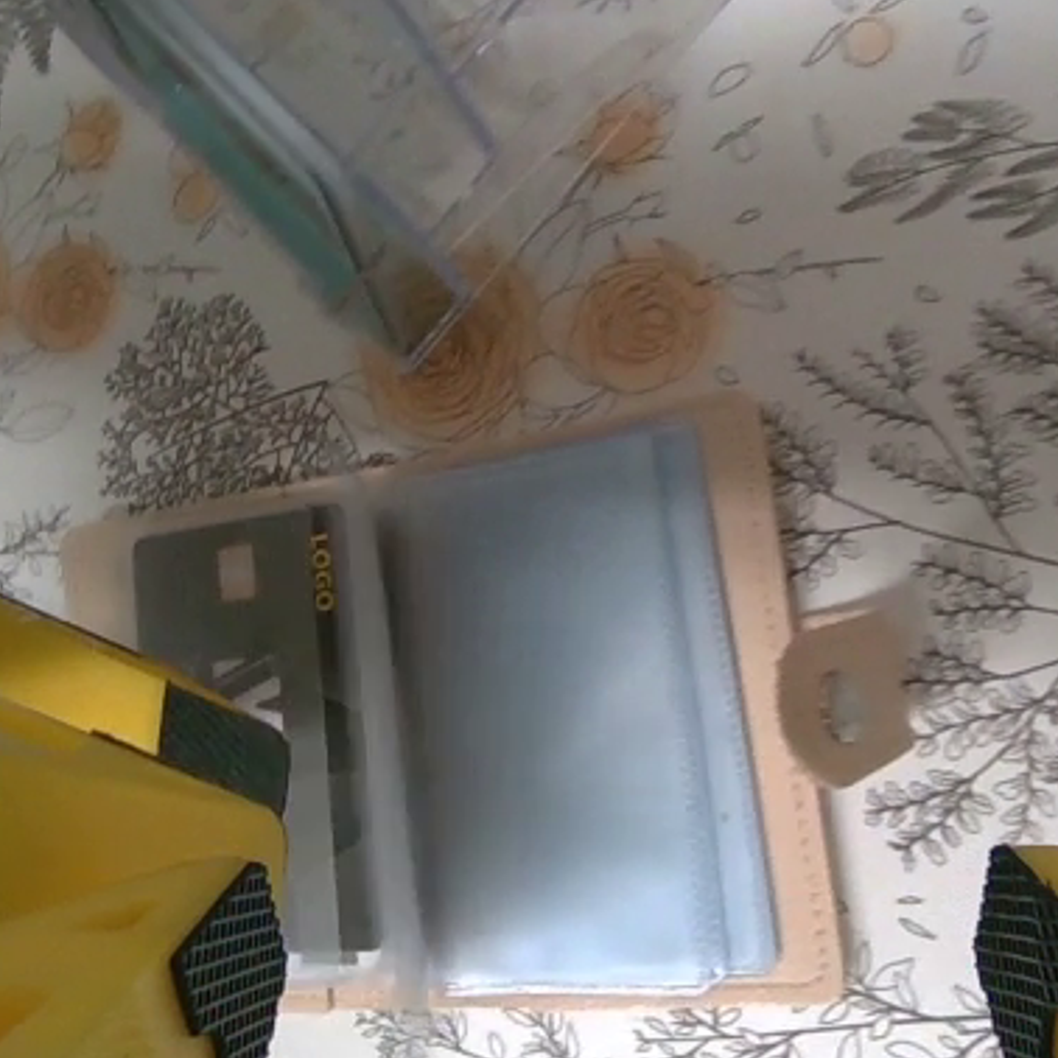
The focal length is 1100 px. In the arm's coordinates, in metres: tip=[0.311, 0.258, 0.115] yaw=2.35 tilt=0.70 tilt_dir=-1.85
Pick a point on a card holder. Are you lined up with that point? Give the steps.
Card holder: at (555, 743)
Where the gripper would land, going straight down: (840, 784)
Gap right in the picture ≈ -0.048 m
Gap up in the picture ≈ 0.007 m
Picture right, in the arm's axes = (cos(yaw), sin(yaw)) = (cos(2.35), sin(2.35)) = (-0.703, 0.711)
Picture up, in the arm's axes = (-sin(yaw), cos(yaw)) = (-0.711, -0.703)
Move = gap right × picture right + gap up × picture up = -0.048 × (-0.703, 0.711) + 0.007 × (-0.711, -0.703) = (0.029, -0.039) m
Goal = tip + move = (0.311, 0.258) + (0.029, -0.039) = (0.340, 0.219) m
Distance to move = √(0.029² + (-0.039)²) = 0.049 m
Lined up (within 0.02 m)? 0.049 ≥ 0.02, so no
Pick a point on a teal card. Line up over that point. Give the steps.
Teal card: at (314, 208)
Where the gripper would land, going straight down: (840, 784)
Gap right in the picture ≈ -0.073 m
Gap up in the picture ≈ 0.095 m
Picture right, in the arm's axes = (cos(yaw), sin(yaw)) = (cos(2.35), sin(2.35)) = (-0.703, 0.711)
Picture up, in the arm's axes = (-sin(yaw), cos(yaw)) = (-0.711, -0.703)
Move = gap right × picture right + gap up × picture up = -0.073 × (-0.703, 0.711) + 0.095 × (-0.711, -0.703) = (-0.016, -0.119) m
Goal = tip + move = (0.311, 0.258) + (-0.016, -0.119) = (0.295, 0.139) m
Distance to move = √((-0.016)² + (-0.119)²) = 0.120 m
Lined up already (within 0.02 m)? 0.120 ≥ 0.02, so no
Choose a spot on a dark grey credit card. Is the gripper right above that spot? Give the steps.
Dark grey credit card: at (230, 659)
Where the gripper would land, going straight down: (840, 784)
Gap right in the picture ≈ -0.120 m
Gap up in the picture ≈ 0.022 m
Picture right, in the arm's axes = (cos(yaw), sin(yaw)) = (cos(2.35), sin(2.35)) = (-0.703, 0.711)
Picture up, in the arm's axes = (-sin(yaw), cos(yaw)) = (-0.711, -0.703)
Move = gap right × picture right + gap up × picture up = -0.120 × (-0.703, 0.711) + 0.022 × (-0.711, -0.703) = (0.069, -0.101) m
Goal = tip + move = (0.311, 0.258) + (0.069, -0.101) = (0.380, 0.157) m
Distance to move = √(0.069² + (-0.101)²) = 0.122 m
Lined up (within 0.02 m)? 0.122 ≥ 0.02, so no
